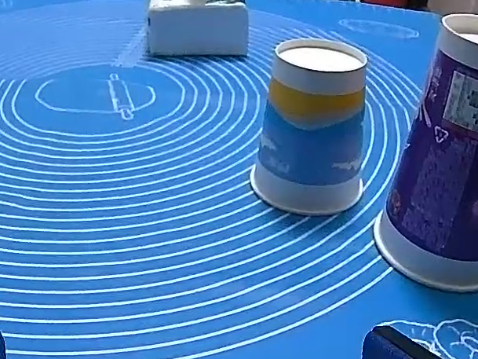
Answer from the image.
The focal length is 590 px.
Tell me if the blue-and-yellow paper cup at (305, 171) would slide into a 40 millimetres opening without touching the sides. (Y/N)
N

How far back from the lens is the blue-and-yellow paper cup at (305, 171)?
32.0 centimetres

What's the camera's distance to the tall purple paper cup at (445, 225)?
26.6 centimetres

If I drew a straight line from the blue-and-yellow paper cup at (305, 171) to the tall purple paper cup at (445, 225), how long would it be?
8.5 centimetres

